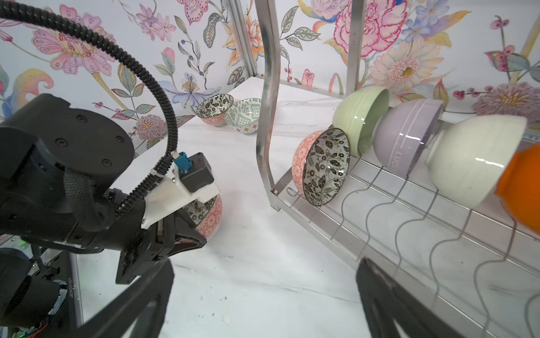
<question>Would cropping away the left half of the photo leave the part of the green bowl seen at (359, 111) in it? Format: JSON</question>
<answer>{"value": "yes"}</answer>
<question>Sliding the green bowl seen at (359, 111) straight sideways out of the frame, which way is the longer trip, right or left? Format: JSON</question>
<answer>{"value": "left"}</answer>
